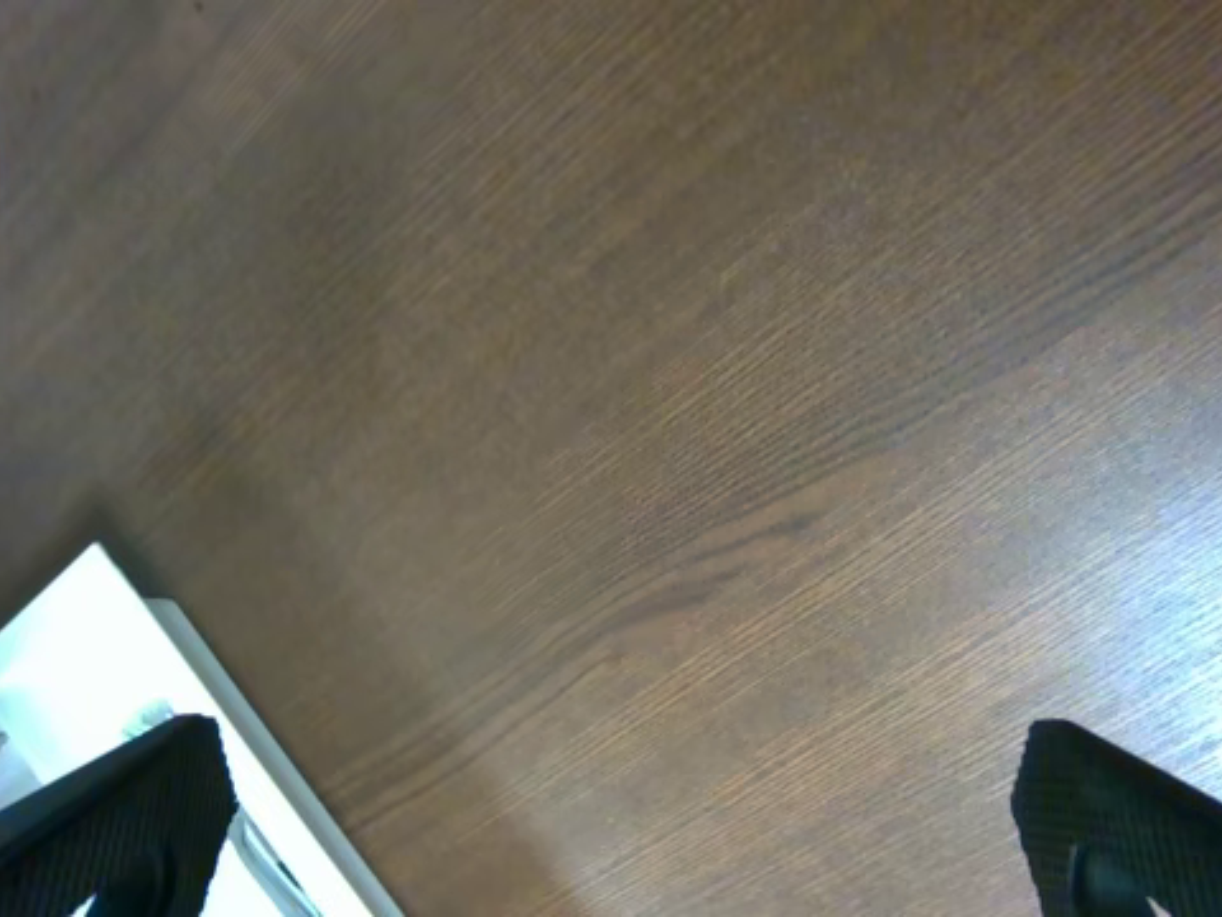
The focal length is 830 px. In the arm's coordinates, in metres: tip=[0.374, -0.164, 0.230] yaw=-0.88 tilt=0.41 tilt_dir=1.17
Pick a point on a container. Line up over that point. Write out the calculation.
Container: at (36, 676)
Going straight down, the gripper lands at: (734, 503)
Error right in the picture ≈ -0.298 m
Error up in the picture ≈ -0.082 m
Picture right, in the arm's axes = (cos(yaw), sin(yaw)) = (cos(-0.88), sin(-0.88)) = (0.637, -0.771)
Picture up, in the arm's axes = (-sin(yaw), cos(yaw)) = (0.771, 0.637)
Move = error right * picture right + error up * picture up = -0.298 * (0.637, -0.771) + (-0.082) * (0.771, 0.637) = (-0.253, 0.178) m
Goal = tip + move = (0.374, -0.164) + (-0.253, 0.178) = (0.121, 0.014) m
Length of the move = sqrt((-0.253)^2 + 0.178^2) = 0.309 m
Lined up already (within 0.02 m)? 0.309 >= 0.02, so no
